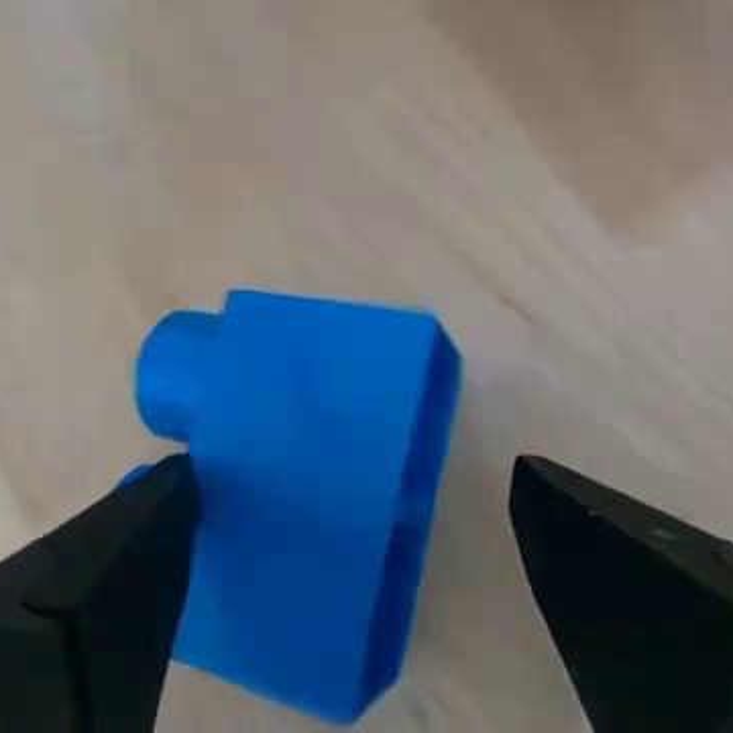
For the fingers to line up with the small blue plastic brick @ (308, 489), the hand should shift 0.3 in left.
